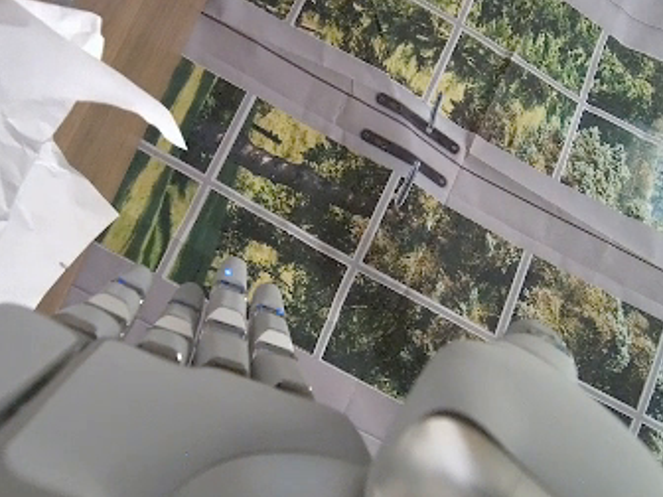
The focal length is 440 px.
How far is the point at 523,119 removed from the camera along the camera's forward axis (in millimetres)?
615

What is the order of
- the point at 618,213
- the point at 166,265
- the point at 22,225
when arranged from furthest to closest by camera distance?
the point at 618,213, the point at 166,265, the point at 22,225

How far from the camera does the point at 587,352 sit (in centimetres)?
58.2

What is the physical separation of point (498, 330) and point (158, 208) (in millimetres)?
432

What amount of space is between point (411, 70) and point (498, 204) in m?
0.195

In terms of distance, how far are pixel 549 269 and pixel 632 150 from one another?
0.202 meters

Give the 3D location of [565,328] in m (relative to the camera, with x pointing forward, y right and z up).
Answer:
(0.581, 0.292, -0.094)

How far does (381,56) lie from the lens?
1.894 feet

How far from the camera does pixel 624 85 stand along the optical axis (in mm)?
660

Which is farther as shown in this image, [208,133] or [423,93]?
[423,93]

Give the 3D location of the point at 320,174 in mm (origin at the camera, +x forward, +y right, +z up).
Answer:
(543, -16, 83)

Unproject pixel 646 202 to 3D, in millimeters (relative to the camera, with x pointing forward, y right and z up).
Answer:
(628, 415, 56)

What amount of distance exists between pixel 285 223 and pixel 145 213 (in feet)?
0.529

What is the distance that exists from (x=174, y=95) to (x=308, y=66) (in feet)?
0.553

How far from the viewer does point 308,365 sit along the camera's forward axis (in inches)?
20.16

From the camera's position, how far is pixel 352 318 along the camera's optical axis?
0.534 meters

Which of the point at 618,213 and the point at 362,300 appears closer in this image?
the point at 362,300

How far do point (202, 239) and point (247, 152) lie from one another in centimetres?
11.2

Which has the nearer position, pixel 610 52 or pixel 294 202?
pixel 294 202

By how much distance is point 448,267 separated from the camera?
0.561 m

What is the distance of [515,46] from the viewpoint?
629mm

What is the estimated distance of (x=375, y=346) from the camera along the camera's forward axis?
53.9 cm

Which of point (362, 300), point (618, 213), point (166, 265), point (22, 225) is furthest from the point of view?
point (618, 213)
